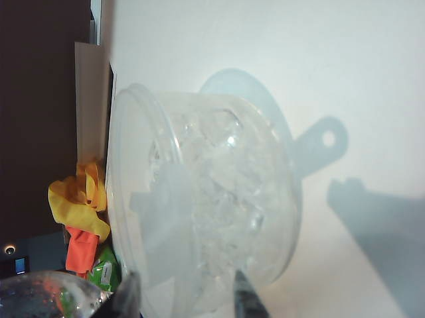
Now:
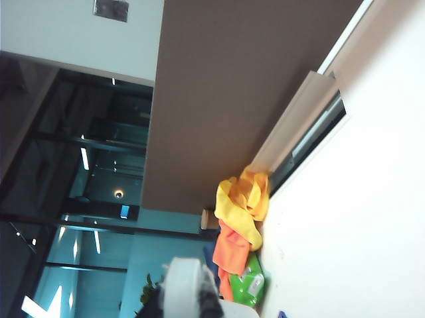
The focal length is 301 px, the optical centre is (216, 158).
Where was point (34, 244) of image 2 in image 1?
out of view
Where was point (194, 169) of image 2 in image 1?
[19, 181]
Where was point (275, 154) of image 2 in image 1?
[95, 139]
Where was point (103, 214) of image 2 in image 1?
out of view
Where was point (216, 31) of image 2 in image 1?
out of view
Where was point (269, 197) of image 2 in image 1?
[104, 184]
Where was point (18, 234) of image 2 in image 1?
out of view
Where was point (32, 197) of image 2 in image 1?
out of view
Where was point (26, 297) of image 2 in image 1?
out of view
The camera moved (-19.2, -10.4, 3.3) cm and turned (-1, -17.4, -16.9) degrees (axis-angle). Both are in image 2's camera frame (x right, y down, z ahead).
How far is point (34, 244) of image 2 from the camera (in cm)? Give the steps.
In image 1: out of view, so can't triangulate
Depth by eye ≈ 342.4 cm
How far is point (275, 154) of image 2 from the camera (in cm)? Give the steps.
In image 1: (95, 139)
Lens distortion: small
Corrected for the turn = (95, 139) rotated by (1, 17.4, 16.9) degrees = (202, 116)
Disparity in x = 202 - 275 = -73 px
Pixels from centre = 202 - 216 = -14 px
Depth = (focal length · move right - pixels from centre · move ahead) / disparity = (301 · (-19.2) - (-14) · 3.3) / (-73) = (-5779.2 - (-46.2)) / (-73) = -5733 / (-73) = 78.5 cm
